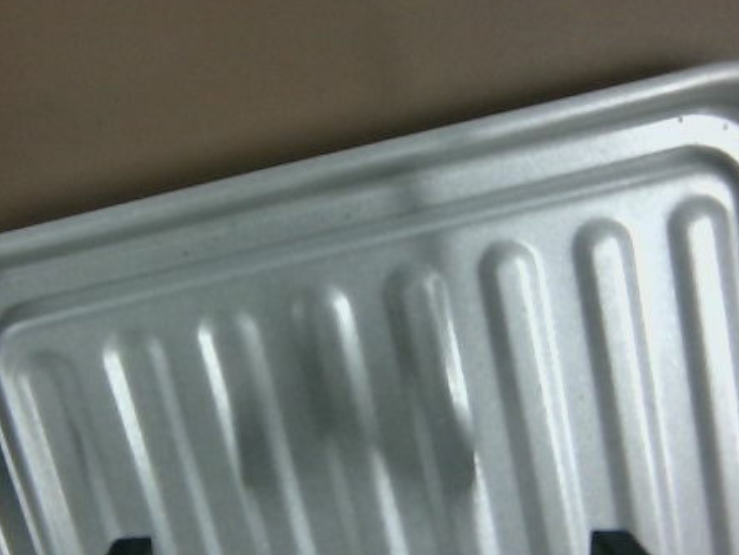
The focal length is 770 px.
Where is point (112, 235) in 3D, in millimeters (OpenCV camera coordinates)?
(-53, -9, 155)

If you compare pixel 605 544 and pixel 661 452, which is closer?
pixel 605 544

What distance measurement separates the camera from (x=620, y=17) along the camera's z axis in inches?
6.37

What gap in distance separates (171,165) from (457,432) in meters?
0.09

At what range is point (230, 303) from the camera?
162 mm

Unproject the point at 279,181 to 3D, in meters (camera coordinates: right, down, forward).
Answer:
(-0.018, -0.020, 0.156)

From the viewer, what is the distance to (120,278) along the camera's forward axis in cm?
15.8

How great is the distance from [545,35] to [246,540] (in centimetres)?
12.7

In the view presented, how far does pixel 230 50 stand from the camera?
0.16 meters

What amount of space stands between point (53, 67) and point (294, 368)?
8.0 cm

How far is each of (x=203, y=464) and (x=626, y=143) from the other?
4.46 inches

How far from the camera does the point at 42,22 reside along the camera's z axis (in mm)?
151

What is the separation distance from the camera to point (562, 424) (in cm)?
17.3

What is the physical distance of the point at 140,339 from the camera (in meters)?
0.16

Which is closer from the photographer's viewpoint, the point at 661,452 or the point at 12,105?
the point at 12,105

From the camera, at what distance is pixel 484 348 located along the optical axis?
0.17 m

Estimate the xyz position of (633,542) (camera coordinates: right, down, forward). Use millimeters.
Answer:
(48, 48, 143)

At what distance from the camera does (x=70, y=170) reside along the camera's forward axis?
15.7 centimetres

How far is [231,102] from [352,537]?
0.328 feet

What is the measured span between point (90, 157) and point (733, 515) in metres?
0.16
